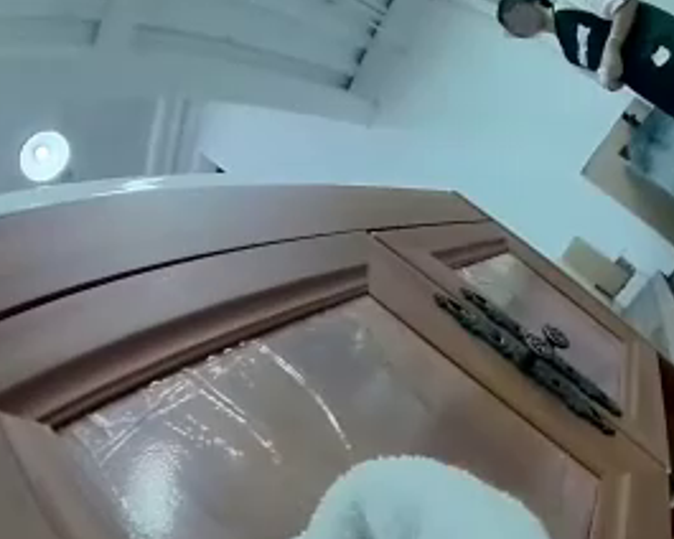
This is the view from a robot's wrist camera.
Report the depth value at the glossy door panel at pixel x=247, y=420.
Approximately 0.14 m.
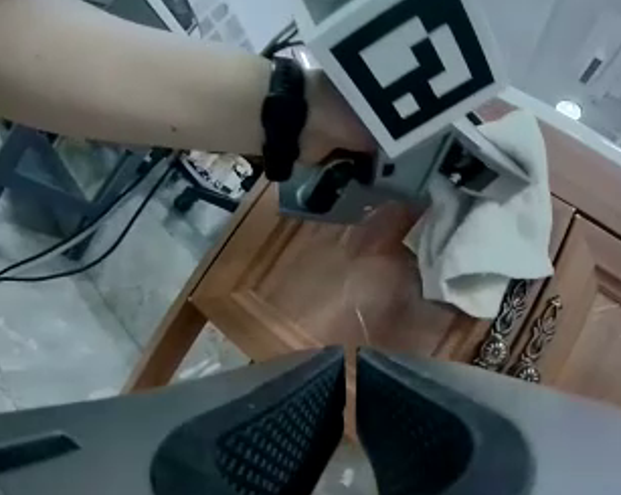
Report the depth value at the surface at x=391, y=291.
Approximately 0.27 m.
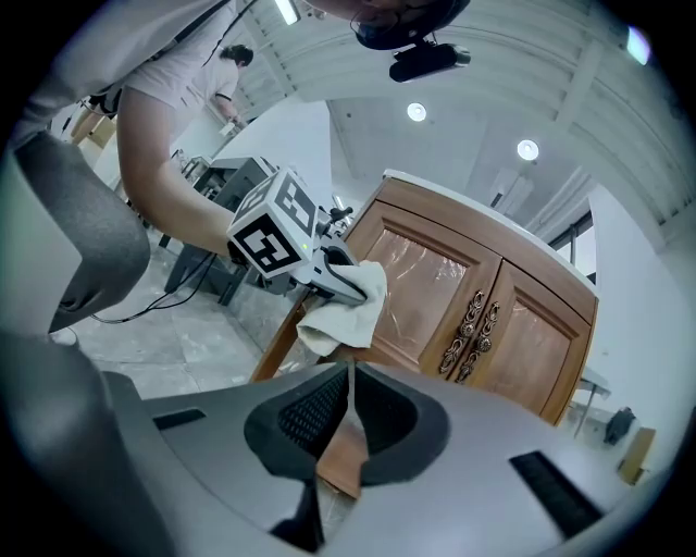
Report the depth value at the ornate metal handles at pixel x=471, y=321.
Approximately 0.22 m.
